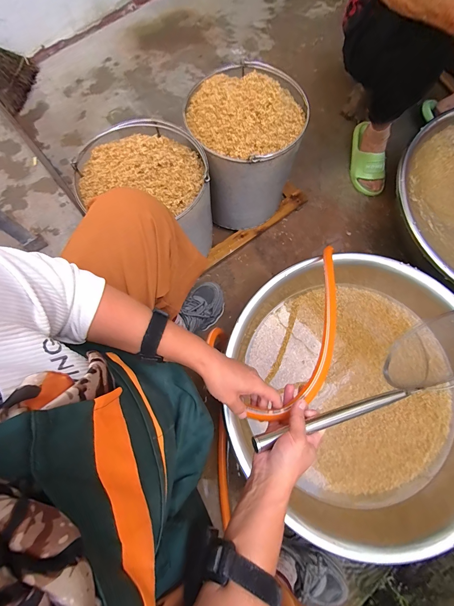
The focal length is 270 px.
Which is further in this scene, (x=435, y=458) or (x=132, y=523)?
(x=435, y=458)

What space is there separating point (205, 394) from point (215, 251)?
44.3cm

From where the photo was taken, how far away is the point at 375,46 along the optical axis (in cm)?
64.5

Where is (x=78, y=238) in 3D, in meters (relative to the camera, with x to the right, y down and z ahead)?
(-0.206, -0.089, 0.380)

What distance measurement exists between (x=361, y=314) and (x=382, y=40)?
0.64 metres

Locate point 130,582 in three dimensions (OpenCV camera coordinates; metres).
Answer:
(-0.058, 0.169, 0.166)

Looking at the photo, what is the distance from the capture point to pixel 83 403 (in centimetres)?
19.4

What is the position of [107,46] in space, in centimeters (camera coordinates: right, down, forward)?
(-49.9, -107.3, 114.7)

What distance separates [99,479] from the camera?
0.606 feet

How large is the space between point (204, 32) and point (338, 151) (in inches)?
31.49

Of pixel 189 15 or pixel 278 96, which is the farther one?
pixel 189 15

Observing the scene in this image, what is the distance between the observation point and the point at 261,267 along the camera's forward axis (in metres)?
0.91

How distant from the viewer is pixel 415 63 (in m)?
0.60

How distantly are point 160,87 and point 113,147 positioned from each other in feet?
2.26

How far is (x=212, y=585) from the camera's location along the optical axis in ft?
0.92

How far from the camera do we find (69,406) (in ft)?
0.61

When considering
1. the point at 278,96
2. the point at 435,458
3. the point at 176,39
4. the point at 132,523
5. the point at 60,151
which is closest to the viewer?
the point at 132,523

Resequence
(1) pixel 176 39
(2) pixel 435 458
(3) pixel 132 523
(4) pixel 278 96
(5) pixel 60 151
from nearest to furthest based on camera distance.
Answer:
(3) pixel 132 523
(4) pixel 278 96
(2) pixel 435 458
(5) pixel 60 151
(1) pixel 176 39

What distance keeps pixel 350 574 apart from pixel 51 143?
164.2cm

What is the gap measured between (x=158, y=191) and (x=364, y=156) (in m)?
0.75

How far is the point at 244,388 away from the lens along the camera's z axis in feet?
1.25

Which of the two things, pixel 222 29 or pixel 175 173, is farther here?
pixel 222 29

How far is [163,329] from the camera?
35.3 cm
